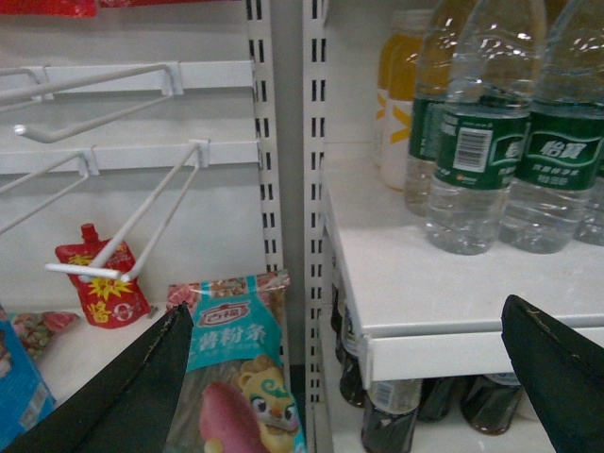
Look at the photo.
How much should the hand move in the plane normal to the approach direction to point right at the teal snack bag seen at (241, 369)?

0.093 m to the left and 0.302 m down, roughly.

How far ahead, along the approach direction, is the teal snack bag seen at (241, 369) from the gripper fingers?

0.241 m in the pointing direction.

